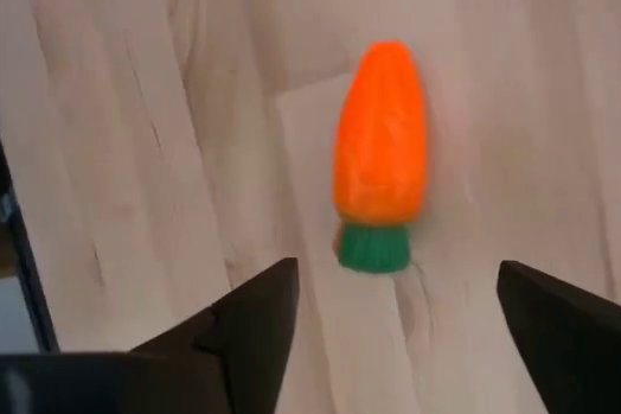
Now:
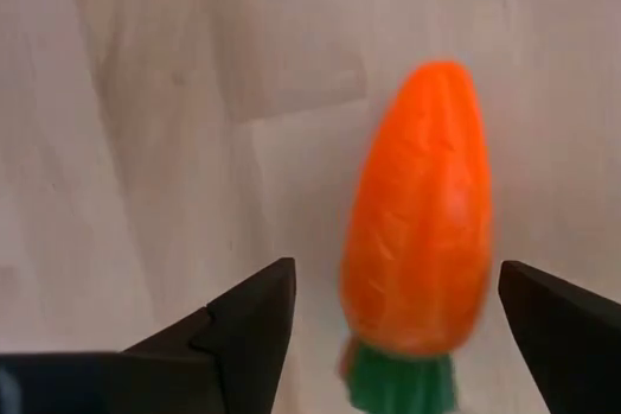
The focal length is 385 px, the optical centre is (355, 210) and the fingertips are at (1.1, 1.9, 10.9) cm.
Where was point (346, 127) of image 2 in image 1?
[339, 93]
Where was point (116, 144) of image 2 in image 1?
[196, 120]
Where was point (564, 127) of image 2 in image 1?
[489, 80]
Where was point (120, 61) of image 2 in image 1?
[197, 61]
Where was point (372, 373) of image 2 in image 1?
[352, 240]
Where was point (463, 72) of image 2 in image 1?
[404, 49]
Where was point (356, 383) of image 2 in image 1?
[341, 251]
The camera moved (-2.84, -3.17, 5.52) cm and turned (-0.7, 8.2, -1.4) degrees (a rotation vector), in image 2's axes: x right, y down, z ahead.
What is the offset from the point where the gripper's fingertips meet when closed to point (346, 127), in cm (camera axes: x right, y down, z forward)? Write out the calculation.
Match in image 1: (339, 93)
Lens distortion: small
Without the rotation = (339, 93) rotated by (0.7, -8.2, 1.4) degrees = (286, 85)
Disparity in x = 286 - 346 = -60 px
Pixels from centre = 286 - 355 = -69 px
Depth = (focal length * move right - pixels from centre * move ahead) / disparity = (385 * (-2.84) - (-69) * 5.52) / (-60) = (-1093.4 - (-380.88)) / (-60) = -712.52 / (-60) = 11.9 cm
Right of the camera = (x - centre x) * depth / focal length = (346 - 355) * 11.9 / 385 = -0.3 cm
Down from the camera = (y - centre y) * depth / focal length = (127 - 210) * 11.9 / 385 = -2.6 cm
Offset = (right, down, depth) - fingertips = (-0.3, -2.6, 11.9) - (1.1, 1.9, 10.9) = (-1.4, -4.5, 1.0) cm
Would the fingertips close on that exact spot? no
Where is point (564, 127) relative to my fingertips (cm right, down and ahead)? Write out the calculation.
Match in image 1: (489, 80)
Lens distortion: small
Without the rotation = (489, 80) rotated by (0.7, -8.2, 1.4) degrees = (433, 82)
Disparity in x = 433 - 564 = -131 px
Pixels from centre = 433 - 355 = 78 px
Depth = (focal length * move right - pixels from centre * move ahead) / disparity = (385 * (-2.84) - 78 * 5.52) / (-131) = (-1093.4 - 430.56) / (-131) = -1523.96 / (-131) = 11.6 cm
Right of the camera = (x - centre x) * depth / focal length = (564 - 355) * 11.6 / 385 = 6.3 cm
Down from the camera = (y - centre y) * depth / focal length = (127 - 210) * 11.6 / 385 = -2.5 cm
Offset = (right, down, depth) - fingertips = (6.3, -2.5, 11.6) - (1.1, 1.9, 10.9) = (5.2, -4.4, 0.7) cm
Would the fingertips close on that exact spot? no
